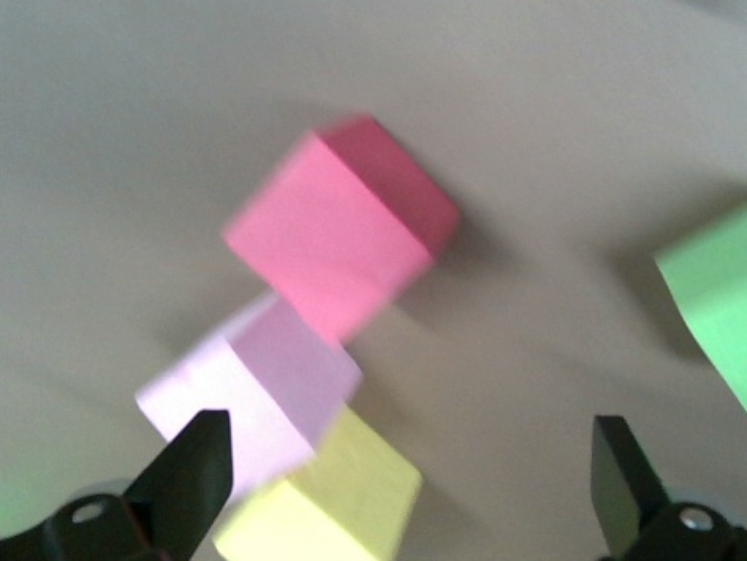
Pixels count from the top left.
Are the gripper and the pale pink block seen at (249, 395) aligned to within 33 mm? no
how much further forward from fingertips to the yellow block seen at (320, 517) Close to 9.1 cm.
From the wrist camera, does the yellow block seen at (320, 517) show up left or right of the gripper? Easy: left.
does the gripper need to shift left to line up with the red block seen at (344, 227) yes
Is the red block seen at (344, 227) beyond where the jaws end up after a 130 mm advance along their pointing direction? no
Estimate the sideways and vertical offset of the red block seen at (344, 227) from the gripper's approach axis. Shift 2.8 cm to the left and 5.2 cm up.
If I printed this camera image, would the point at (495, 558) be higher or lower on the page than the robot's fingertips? In the camera image, the point at (495, 558) appears lower than the robot's fingertips.
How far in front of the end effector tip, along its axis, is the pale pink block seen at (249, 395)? About 8.5 cm along the axis.
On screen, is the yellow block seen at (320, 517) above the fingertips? No.
